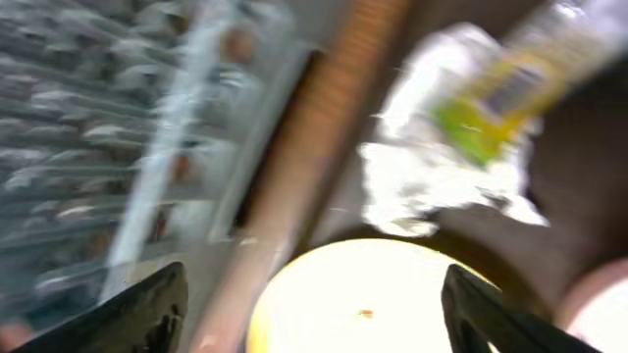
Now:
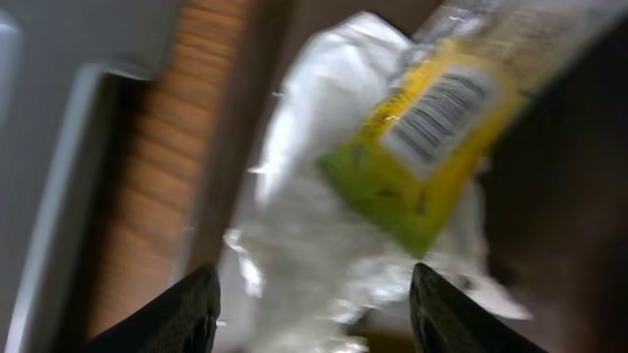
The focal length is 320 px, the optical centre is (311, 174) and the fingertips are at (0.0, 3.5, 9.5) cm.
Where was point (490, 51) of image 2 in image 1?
[547, 56]
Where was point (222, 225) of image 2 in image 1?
[351, 146]
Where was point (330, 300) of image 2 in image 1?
[416, 193]
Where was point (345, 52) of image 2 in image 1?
[453, 48]
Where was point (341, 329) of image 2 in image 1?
[420, 215]
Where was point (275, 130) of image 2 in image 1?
[399, 92]
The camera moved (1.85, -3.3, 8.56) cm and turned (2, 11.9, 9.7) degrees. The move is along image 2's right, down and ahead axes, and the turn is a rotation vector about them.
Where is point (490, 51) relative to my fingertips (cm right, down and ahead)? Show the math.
Match in image 1: (547, 56)
Lens distortion: small
Without the rotation = (547, 56) rotated by (-2, -11.9, -9.7) degrees = (436, 52)
Disparity in x = 436 - 490 = -54 px
Pixels from centre = 436 - 311 = 125 px
Depth = (focal length * move right - pixels from centre * move ahead) / disparity = (320 * 1.85 - 125 * 8.56) / (-54) = (592 - 1070) / (-54) = -478 / (-54) = 8.9 cm
Right of the camera = (x - centre x) * depth / focal length = (490 - 311) * 8.9 / 320 = 5.0 cm
Down from the camera = (y - centre y) * depth / focal length = (51 - 174) * 8.9 / 320 = -3.4 cm
From the fingertips = (right, down, depth) - fingertips = (5.0, -3.4, 8.9) - (0.0, 3.5, 9.5) = (5.0, -6.9, -0.6) cm
Between the fingers? no
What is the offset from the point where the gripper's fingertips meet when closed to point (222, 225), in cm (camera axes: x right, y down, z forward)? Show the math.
Match in image 1: (351, 146)
Lens distortion: small
Without the rotation = (351, 146) rotated by (-2, -11.9, -9.7) degrees = (280, 157)
Disparity in y = 157 - 225 = -68 px
Pixels from centre = 157 - 174 = -17 px
Depth = (focal length * move down - pixels from centre * move ahead) / disparity = (320 * (-3.3) - (-17) * 8.56) / (-68) = (-1056 - (-145.52)) / (-68) = -910.48 / (-68) = 13.4 cm
Right of the camera = (x - centre x) * depth / focal length = (222 - 311) * 13.4 / 320 = -3.7 cm
Down from the camera = (y - centre y) * depth / focal length = (225 - 174) * 13.4 / 320 = 2.1 cm
From the fingertips = (right, down, depth) - fingertips = (-3.7, 2.1, 13.4) - (0.0, 3.5, 9.5) = (-3.7, -1.4, 3.9) cm
Between the fingers? no
